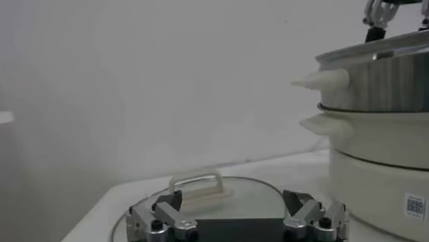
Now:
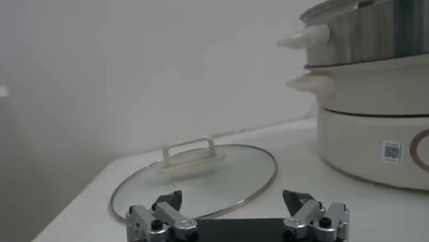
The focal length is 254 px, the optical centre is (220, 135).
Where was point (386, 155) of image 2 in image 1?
[409, 208]
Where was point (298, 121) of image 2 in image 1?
[306, 153]
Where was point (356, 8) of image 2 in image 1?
[374, 58]
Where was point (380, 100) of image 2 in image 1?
[401, 151]
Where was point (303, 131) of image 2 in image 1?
[311, 165]
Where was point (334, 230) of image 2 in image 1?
on the gripper
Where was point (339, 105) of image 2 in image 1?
[356, 151]
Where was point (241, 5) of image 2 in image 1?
[251, 38]
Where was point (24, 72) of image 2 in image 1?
[31, 94]
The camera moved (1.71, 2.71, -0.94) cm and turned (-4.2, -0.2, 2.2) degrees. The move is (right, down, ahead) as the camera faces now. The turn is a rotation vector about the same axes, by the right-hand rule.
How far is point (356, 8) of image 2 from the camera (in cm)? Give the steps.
Match in image 1: (374, 58)
Lens distortion: small
Corrected for the turn = (374, 58) rotated by (4.2, 0.2, -2.2) degrees = (376, 31)
Shift in y = 31 − 8 = 23 px
Pixels from centre = 31 − 135 = -104 px
Depth = (focal length × move down − pixels from centre × move ahead) ÷ shift = (254 × 2.71 − (-104) × (-0.94)) ÷ 23 = (688.34 − 97.76) ÷ 23 = 590.58 ÷ 23 = 25.7 cm
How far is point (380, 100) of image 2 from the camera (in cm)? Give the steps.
Match in image 1: (401, 151)
Lens distortion: small
Corrected for the turn = (401, 151) rotated by (4.2, 0.2, -2.2) degrees = (402, 125)
Shift in y = 125 − 100 = 25 px
Pixels from centre = 125 − 135 = -10 px
Depth = (focal length × move down − pixels from centre × move ahead) ÷ shift = (254 × 2.71 − (-10) × (-0.94)) ÷ 25 = (688.34 − 9.4) ÷ 25 = 678.94 ÷ 25 = 27.2 cm
